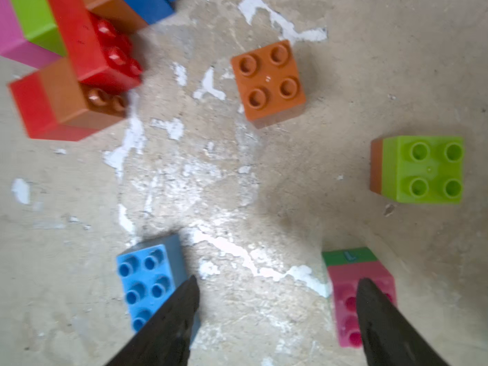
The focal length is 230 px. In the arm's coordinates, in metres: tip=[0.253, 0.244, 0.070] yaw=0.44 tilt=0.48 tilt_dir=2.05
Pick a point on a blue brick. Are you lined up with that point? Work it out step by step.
Blue brick: at (150, 265)
Spot straight below the gripper: (278, 241)
Offset right in the image ≈ -0.079 m
Offset up in the image ≈ -0.009 m
Image right, in the arm's axes = (cos(yaw), sin(yaw)) = (cos(0.44), sin(0.44)) = (0.905, 0.426)
Image up, in the arm's axes = (-sin(yaw), cos(yaw)) = (-0.426, 0.905)
Move = offset right · image right + offset up · image up = -0.079 · (0.905, 0.426) + (-0.009) · (-0.426, 0.905) = (-0.068, -0.042) m
Target = tip + move = (0.253, 0.244) + (-0.068, -0.042) = (0.185, 0.202) m
Length of the move = √((-0.068)² + (-0.042)²) = 0.080 m
Lined up (within 0.02 m)? 0.080 ≥ 0.02, so no
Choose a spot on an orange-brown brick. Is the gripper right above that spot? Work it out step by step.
Orange-brown brick: at (273, 96)
Spot straight below the gripper: (278, 241)
Offset right in the image ≈ -0.003 m
Offset up in the image ≈ 0.081 m
Image right, in the arm's axes = (cos(yaw), sin(yaw)) = (cos(0.44), sin(0.44)) = (0.905, 0.426)
Image up, in the arm's axes = (-sin(yaw), cos(yaw)) = (-0.426, 0.905)
Move = offset right · image right + offset up · image up = -0.003 · (0.905, 0.426) + 0.081 · (-0.426, 0.905) = (-0.037, 0.072) m
Target = tip + move = (0.253, 0.244) + (-0.037, 0.072) = (0.216, 0.316) m
Length of the move = √((-0.037)² + 0.072²) = 0.081 m
Lined up (within 0.02 m)? 0.081 ≥ 0.02, so no
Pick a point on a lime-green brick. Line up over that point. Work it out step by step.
Lime-green brick: at (30, 5)
Spot straight below the gripper: (278, 241)
Offset right in the image ≈ -0.138 m
Offset up in the image ≈ 0.130 m
Image right, in the arm's axes = (cos(yaw), sin(yaw)) = (cos(0.44), sin(0.44)) = (0.905, 0.426)
Image up, in the arm's axes = (-sin(yaw), cos(yaw)) = (-0.426, 0.905)
Move = offset right · image right + offset up · image up = -0.138 · (0.905, 0.426) + 0.130 · (-0.426, 0.905) = (-0.180, 0.059) m
Target = tip + move = (0.253, 0.244) + (-0.180, 0.059) = (0.073, 0.303) m
Length of the move = √((-0.180)² + 0.059²) = 0.189 m
Lined up already (within 0.02 m)? 0.189 ≥ 0.02, so no
